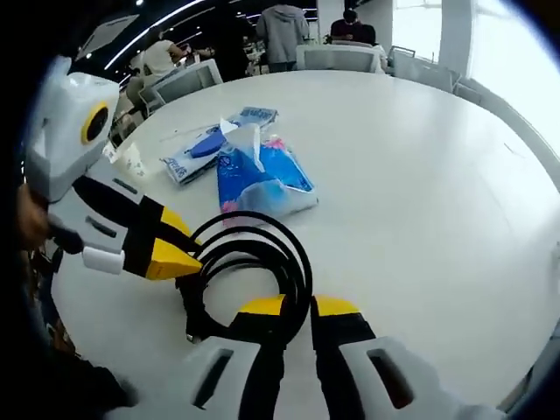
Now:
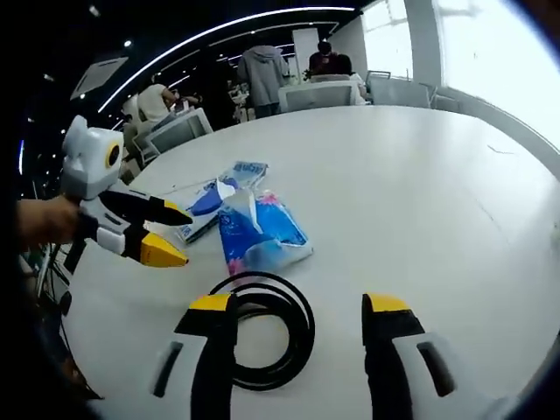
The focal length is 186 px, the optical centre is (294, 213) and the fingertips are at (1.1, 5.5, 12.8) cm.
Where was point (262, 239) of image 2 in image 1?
[263, 178]
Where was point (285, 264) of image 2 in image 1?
[286, 212]
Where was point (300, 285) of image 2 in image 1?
[300, 236]
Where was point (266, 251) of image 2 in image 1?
[266, 193]
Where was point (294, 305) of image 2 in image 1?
[291, 260]
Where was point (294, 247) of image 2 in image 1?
[298, 192]
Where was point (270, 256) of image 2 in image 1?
[270, 199]
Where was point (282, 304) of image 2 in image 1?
[277, 257]
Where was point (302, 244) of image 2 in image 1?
[307, 191]
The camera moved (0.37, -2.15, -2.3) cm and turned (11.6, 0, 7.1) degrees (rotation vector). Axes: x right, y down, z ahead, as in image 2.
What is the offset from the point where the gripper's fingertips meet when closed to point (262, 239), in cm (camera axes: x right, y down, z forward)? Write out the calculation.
Match in image 1: (263, 178)
Lens distortion: small
With the camera's turn undone = (263, 178) rotated by (-11.6, 0, -7.1) degrees = (262, 220)
Shift in y = 220 − 239 = -19 px
Pixels from centre = 220 − 213 = 7 px
Depth = (focal length × move down − pixels from centre × move ahead) ÷ shift = (186 × (-2.15) − 7 × (-2.3)) ÷ (-19) = (-399.9 − (-16.1)) ÷ (-19) = -383.8 ÷ (-19) = 20.2 cm
Right of the camera = (x − centre x) × depth ÷ focal length = (262 − 294) × 20.2 ÷ 186 = -3.5 cm
Down from the camera = (y − centre y) × depth ÷ focal length = (239 − 213) × 20.2 ÷ 186 = 2.8 cm
From the fingertips = (right, down, depth) − fingertips = (-3.5, 2.8, 20.2) − (1.1, 5.5, 12.8) = (-4.6, -2.7, 7.4) cm
Between the fingers? no
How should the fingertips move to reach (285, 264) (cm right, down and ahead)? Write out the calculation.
Match in image 1: (286, 212)
Lens distortion: too large to triangulate
Depth by eye ≈ 21.4 cm
Right of the camera = (x − centre x) × depth ÷ focal length = (285 − 294) × 21.4 ÷ 186 = -1.0 cm
Down from the camera = (y − centre y) × depth ÷ focal length = (264 − 213) × 21.4 ÷ 186 = 5.9 cm
From the fingertips = (right, down, depth) − fingertips = (-1.0, 5.9, 21.4) − (1.1, 5.5, 12.8) = (-2.1, 0.4, 8.6) cm
Between the fingers? no
